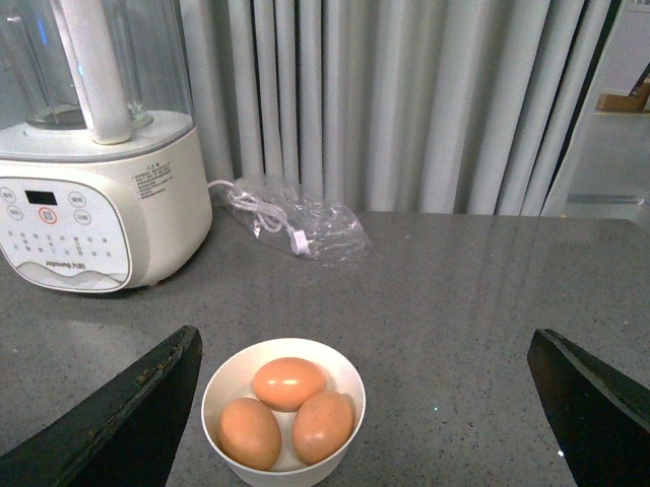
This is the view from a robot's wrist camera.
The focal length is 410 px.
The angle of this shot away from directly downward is 61°.
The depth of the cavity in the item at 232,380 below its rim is 1.5 in.
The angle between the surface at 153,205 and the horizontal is 88°.
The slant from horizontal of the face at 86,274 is 89°.
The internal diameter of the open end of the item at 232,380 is 4.4 in.
